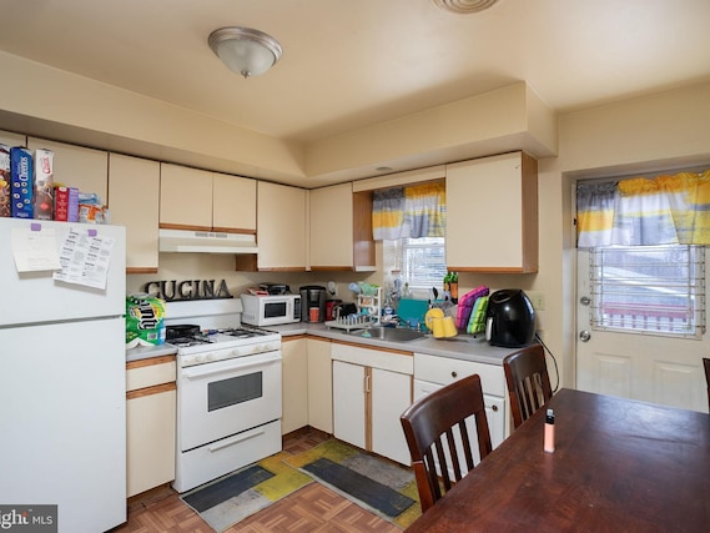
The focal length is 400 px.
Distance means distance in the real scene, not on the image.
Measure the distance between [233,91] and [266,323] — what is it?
1660 mm

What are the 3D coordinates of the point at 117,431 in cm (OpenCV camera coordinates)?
(-120, 83, 206)

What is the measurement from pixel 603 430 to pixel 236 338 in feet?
7.01

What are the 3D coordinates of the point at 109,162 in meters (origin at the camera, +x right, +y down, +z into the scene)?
(-1.45, -0.61, 2.40)

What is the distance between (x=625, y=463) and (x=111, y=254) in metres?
2.26

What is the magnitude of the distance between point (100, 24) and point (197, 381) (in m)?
1.84

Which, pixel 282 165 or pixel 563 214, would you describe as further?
pixel 282 165

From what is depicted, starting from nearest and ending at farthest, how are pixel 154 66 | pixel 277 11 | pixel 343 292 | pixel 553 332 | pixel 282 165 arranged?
pixel 277 11 < pixel 154 66 < pixel 553 332 < pixel 282 165 < pixel 343 292

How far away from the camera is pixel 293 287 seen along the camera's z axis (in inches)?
146

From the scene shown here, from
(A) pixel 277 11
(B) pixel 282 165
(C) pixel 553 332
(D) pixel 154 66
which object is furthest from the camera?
(B) pixel 282 165

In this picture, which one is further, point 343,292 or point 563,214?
point 343,292

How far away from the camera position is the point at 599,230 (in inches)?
97.2

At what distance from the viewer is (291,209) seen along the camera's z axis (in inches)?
134

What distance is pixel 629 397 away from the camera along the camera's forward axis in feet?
7.84

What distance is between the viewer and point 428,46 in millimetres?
1751

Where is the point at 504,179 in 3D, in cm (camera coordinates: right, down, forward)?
(92, -53, 239)

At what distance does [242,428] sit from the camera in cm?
262

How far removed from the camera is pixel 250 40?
170cm

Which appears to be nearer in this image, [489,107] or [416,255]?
[489,107]

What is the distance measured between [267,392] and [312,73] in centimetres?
203

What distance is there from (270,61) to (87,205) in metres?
1.17

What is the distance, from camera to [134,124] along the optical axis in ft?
7.38

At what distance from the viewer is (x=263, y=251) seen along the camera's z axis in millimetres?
3162
